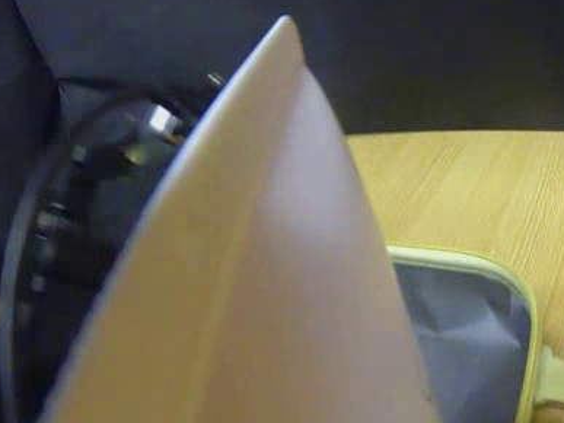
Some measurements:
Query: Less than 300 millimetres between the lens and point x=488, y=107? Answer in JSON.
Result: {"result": false}
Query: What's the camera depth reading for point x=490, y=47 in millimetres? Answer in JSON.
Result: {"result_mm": 450}
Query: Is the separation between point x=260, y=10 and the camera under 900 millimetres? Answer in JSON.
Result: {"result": true}
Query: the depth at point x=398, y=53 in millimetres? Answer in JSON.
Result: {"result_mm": 520}
